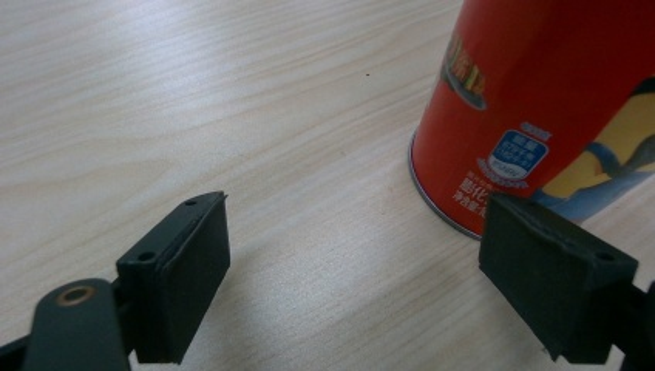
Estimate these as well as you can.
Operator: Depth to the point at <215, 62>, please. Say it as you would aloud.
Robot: one hundred sixty-eight millimetres
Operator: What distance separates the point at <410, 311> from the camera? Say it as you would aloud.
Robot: one hundred six millimetres
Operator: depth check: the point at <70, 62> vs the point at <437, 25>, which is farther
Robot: the point at <437, 25>
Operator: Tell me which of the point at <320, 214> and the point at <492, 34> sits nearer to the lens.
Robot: the point at <492, 34>
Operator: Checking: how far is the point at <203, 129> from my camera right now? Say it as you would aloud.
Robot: one hundred forty-four millimetres
